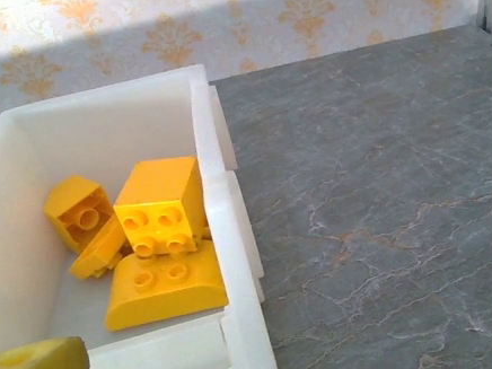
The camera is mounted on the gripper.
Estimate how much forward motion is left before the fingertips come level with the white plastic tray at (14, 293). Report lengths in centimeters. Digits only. 9.7
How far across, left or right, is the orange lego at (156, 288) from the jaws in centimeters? left: 7.4
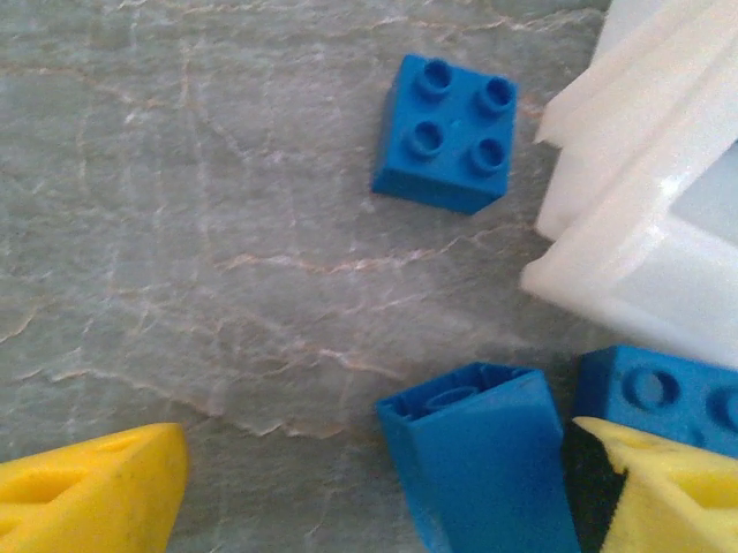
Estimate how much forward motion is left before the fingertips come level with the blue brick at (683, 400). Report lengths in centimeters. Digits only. 1.2
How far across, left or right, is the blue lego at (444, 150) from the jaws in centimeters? right: 1.8
